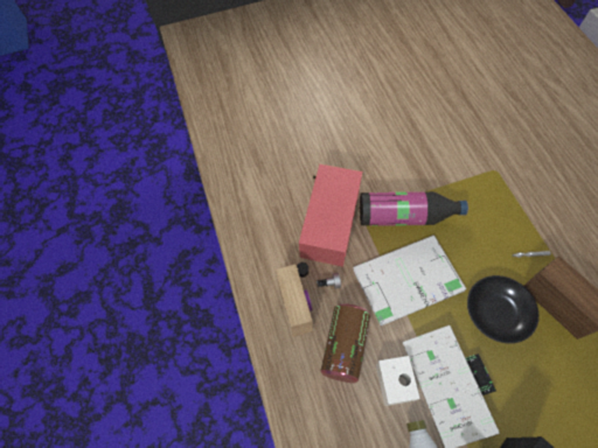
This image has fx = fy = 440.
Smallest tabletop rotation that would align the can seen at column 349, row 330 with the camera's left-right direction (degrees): 76 degrees
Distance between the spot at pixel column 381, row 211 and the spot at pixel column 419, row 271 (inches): 5 inches
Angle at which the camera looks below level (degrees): 63 degrees
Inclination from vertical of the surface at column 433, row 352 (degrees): 77 degrees
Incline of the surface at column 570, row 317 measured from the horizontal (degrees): 90 degrees
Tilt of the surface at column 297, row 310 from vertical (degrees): 90 degrees
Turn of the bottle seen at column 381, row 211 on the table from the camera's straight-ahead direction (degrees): 86 degrees
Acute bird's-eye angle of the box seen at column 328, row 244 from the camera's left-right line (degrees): 76 degrees
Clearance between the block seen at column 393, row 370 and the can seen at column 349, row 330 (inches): 1 inch
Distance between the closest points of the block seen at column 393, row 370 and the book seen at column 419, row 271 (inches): 3 inches
